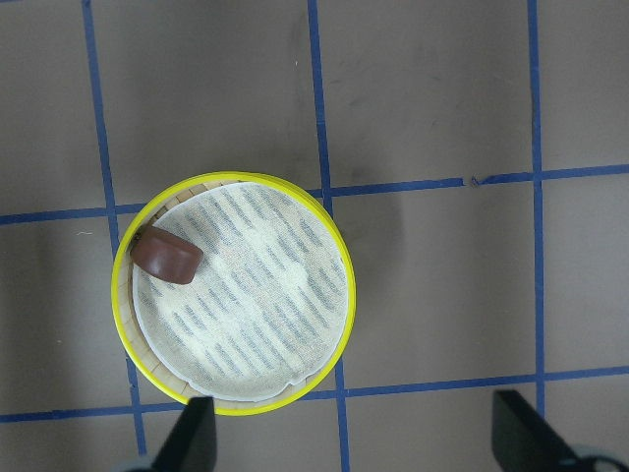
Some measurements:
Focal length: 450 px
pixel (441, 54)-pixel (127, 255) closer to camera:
Pixel (127, 255).
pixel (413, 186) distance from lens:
51.5 cm.
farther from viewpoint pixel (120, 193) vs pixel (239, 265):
Pixel (120, 193).
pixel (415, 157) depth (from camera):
51.1 cm.
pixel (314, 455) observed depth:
55.5 cm.
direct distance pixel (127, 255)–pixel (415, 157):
31.6 cm.
